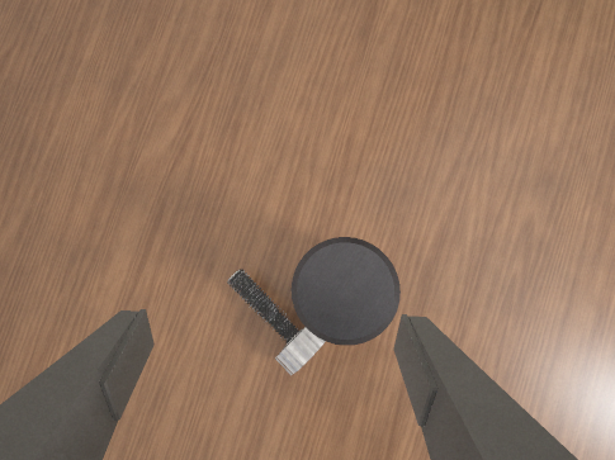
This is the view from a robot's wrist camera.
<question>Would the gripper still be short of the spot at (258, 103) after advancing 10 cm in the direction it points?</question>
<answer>yes</answer>
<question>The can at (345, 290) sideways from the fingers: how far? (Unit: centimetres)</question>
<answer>right 3.8 cm</answer>
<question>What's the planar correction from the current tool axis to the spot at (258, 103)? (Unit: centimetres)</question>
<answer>left 3.0 cm, then up 2.8 cm</answer>
